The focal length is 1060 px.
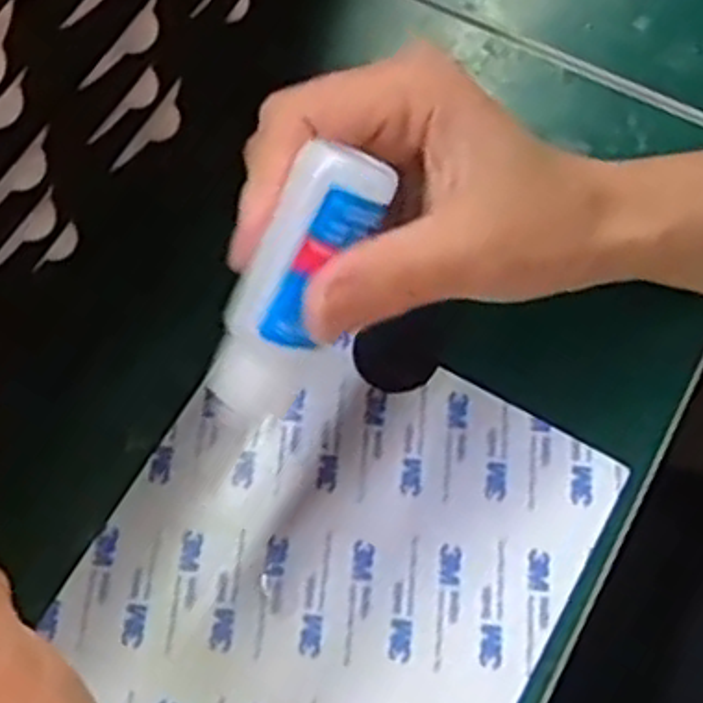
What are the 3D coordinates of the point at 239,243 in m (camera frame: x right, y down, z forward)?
(-0.029, -0.028, 0.273)

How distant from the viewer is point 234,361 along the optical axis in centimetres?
27.3

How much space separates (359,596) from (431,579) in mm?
23

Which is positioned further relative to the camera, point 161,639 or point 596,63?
point 596,63

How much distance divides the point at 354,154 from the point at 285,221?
0.084 feet

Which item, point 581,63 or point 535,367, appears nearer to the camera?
point 535,367

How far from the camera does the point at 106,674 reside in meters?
0.326

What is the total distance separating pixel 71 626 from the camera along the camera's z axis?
331mm

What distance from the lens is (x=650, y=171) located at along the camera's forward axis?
32.9 centimetres

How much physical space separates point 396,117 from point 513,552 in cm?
14.6

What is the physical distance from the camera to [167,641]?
1.082 feet

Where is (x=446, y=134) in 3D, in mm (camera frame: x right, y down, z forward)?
(25, -58, 280)

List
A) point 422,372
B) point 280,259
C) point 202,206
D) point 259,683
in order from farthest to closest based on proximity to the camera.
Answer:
point 202,206 > point 422,372 > point 259,683 > point 280,259

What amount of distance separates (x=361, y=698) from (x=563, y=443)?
10.4cm

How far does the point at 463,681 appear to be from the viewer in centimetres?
32.7

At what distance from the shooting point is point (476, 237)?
0.279 metres

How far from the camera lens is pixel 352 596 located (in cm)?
33.6

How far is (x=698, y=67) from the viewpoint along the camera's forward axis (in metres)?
0.414

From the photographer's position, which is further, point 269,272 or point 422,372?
point 422,372

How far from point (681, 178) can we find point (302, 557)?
168 millimetres

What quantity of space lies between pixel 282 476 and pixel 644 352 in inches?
5.15

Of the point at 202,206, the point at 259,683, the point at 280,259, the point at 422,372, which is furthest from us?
the point at 202,206

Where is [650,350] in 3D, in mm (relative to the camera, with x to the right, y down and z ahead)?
(102, -1, 367)
